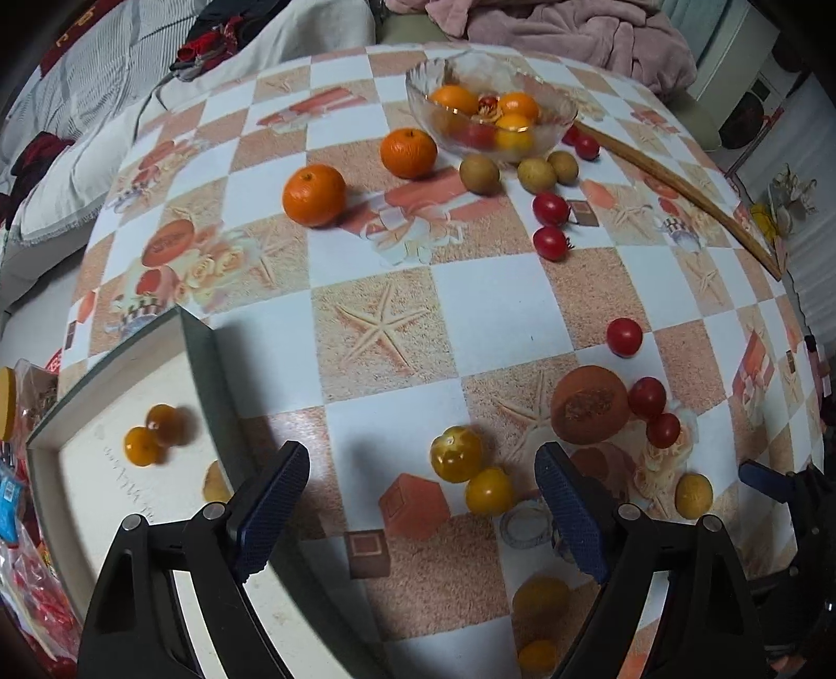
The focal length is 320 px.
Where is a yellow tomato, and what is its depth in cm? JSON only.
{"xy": [457, 451], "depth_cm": 12.7}
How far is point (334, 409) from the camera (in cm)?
14.9
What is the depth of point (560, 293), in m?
0.172
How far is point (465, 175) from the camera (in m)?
0.178
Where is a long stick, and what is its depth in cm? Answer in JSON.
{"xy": [654, 168], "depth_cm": 21.2}
